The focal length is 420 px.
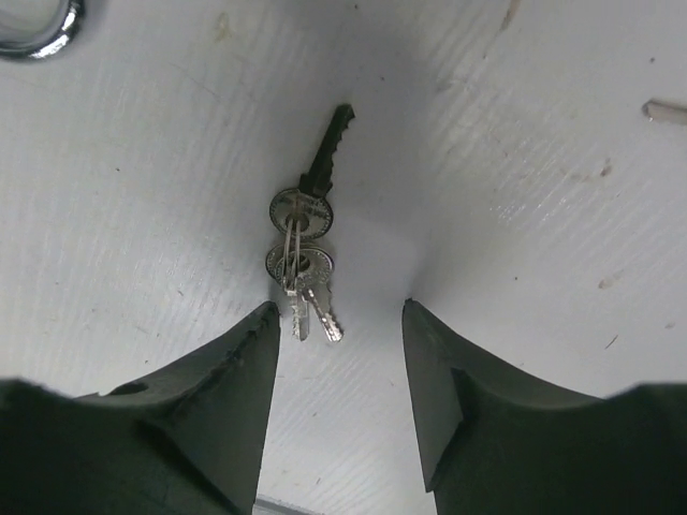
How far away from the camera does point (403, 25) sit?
104 millimetres

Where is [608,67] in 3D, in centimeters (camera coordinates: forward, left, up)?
(10.8, -6.9, 5.1)

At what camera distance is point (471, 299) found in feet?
0.49

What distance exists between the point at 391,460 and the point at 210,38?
187 mm

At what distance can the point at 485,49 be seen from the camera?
107mm

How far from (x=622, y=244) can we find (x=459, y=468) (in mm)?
101

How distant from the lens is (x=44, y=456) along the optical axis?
3.8 centimetres

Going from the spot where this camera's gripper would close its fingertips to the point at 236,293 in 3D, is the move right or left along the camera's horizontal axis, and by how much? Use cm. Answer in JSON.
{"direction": "left", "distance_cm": 3.7}

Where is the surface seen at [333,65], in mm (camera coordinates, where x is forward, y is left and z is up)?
(109, 3, 51)

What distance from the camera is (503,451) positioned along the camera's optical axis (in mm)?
57

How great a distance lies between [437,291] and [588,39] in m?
0.08

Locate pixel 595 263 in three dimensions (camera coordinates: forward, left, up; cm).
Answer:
(14.0, -8.5, -0.1)

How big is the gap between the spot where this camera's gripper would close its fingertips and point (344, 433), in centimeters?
7.2

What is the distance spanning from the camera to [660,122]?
0.12 m

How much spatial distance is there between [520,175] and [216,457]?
0.11m

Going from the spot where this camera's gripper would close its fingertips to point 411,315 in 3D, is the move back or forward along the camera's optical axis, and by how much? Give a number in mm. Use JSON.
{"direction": "back", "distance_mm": 18}

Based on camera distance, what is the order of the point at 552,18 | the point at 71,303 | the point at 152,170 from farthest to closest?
1. the point at 71,303
2. the point at 152,170
3. the point at 552,18

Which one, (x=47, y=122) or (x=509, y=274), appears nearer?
(x=47, y=122)

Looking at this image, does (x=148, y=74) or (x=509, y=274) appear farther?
(x=509, y=274)

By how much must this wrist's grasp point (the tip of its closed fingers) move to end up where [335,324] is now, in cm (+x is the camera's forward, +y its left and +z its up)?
(0.5, 0.2, -0.6)

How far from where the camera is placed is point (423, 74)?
0.11m

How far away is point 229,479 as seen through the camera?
0.278ft

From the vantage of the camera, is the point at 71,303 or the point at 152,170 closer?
the point at 152,170

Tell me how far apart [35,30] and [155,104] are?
0.103ft

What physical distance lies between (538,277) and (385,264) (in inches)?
2.09

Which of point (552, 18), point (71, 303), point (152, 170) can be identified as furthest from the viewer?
point (71, 303)

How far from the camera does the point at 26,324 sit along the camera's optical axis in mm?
155
